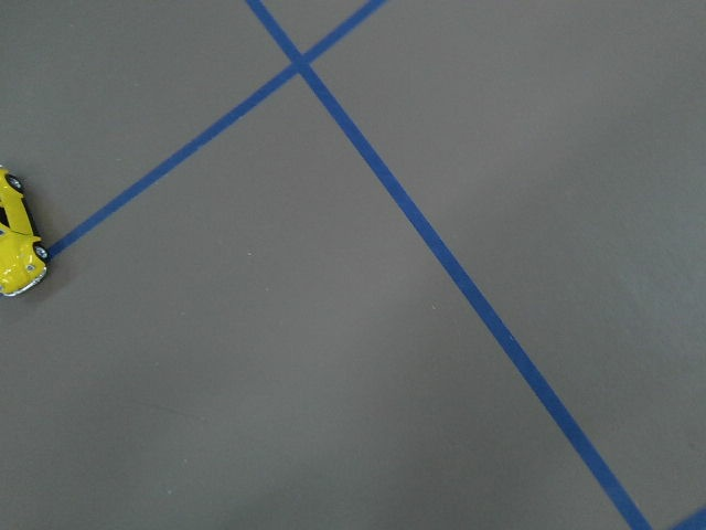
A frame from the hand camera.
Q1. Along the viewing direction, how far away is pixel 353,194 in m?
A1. 0.370 metres

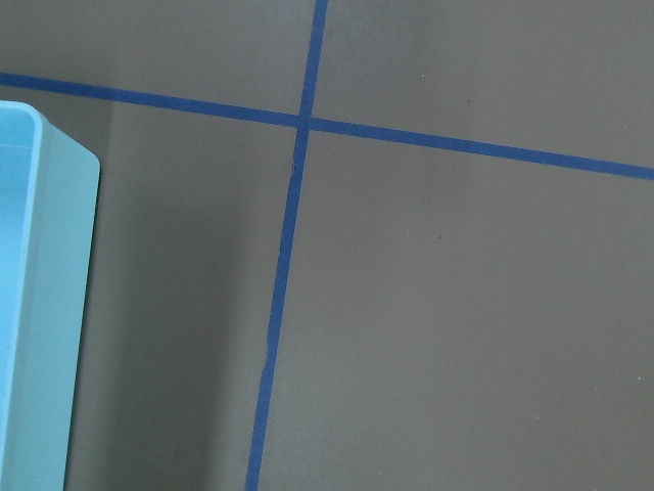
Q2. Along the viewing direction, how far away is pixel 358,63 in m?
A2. 0.400 metres

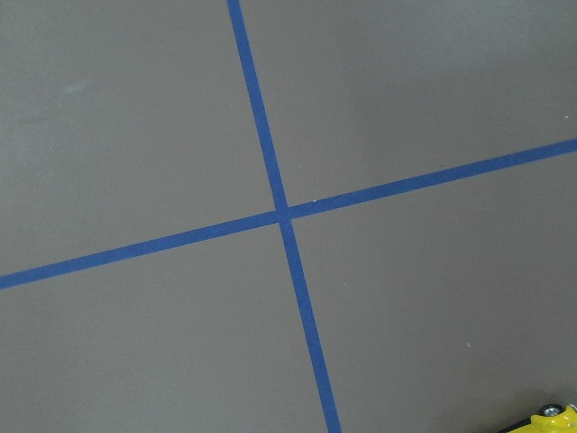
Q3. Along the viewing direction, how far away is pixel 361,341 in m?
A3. 0.327 metres

